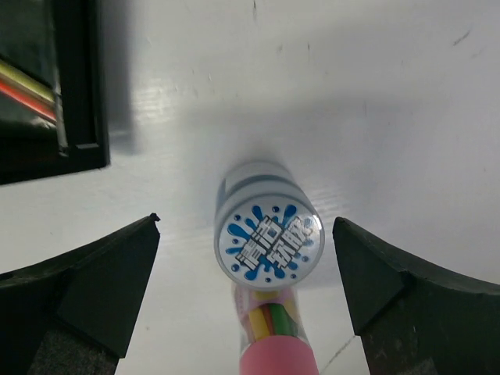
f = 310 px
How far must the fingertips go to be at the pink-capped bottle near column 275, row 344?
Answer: approximately 0.065 meters
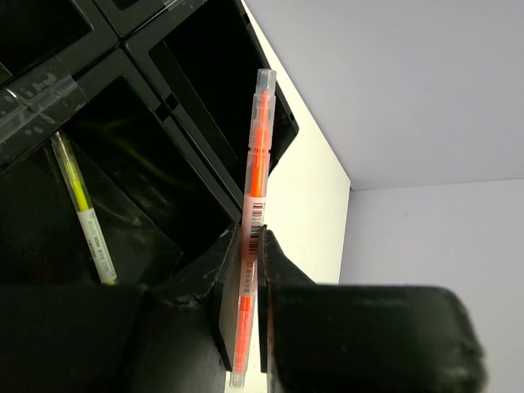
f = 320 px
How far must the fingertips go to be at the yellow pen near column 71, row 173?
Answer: approximately 0.120 meters
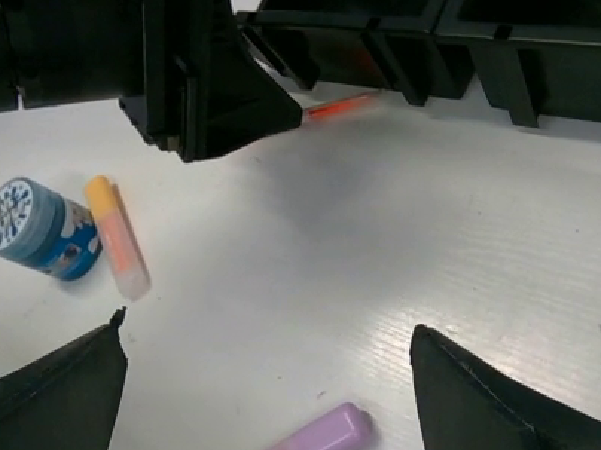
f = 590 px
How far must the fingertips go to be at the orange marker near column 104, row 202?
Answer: approximately 0.359 meters
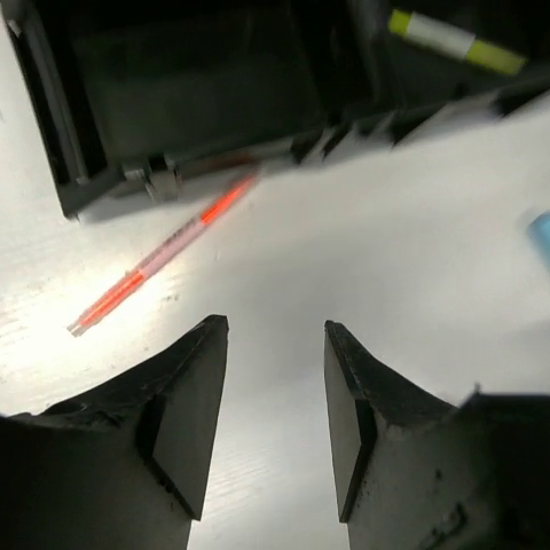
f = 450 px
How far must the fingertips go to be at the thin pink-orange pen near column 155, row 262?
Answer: approximately 0.152 meters
